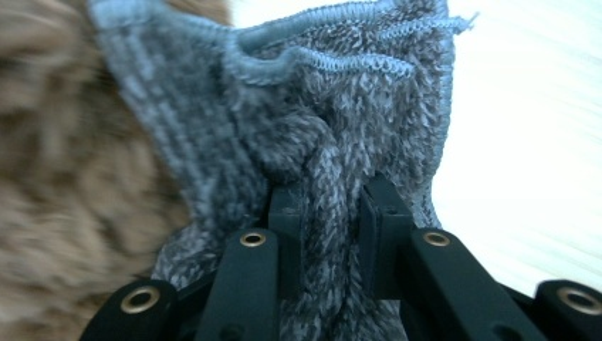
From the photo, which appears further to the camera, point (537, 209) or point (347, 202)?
point (537, 209)

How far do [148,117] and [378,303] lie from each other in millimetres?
84

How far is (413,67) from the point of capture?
99 mm

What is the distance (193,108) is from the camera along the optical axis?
0.09 metres

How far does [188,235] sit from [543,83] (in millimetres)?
224

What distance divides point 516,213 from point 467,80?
0.08 metres

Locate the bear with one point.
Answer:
[63, 213]

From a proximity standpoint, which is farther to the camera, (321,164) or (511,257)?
(511,257)

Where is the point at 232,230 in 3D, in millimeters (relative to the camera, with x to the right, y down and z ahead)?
(-21, 19, 94)

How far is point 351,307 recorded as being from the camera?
91mm

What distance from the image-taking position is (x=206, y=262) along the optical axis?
0.09 metres

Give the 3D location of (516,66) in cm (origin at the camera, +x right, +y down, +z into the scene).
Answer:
(13.8, -6.7, 19.6)

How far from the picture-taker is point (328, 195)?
0.09 metres

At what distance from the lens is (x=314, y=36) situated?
0.10m

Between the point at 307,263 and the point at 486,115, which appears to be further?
the point at 486,115

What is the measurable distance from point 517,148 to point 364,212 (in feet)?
0.46

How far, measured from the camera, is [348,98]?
3.79 inches

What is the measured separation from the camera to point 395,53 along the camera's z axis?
0.335ft
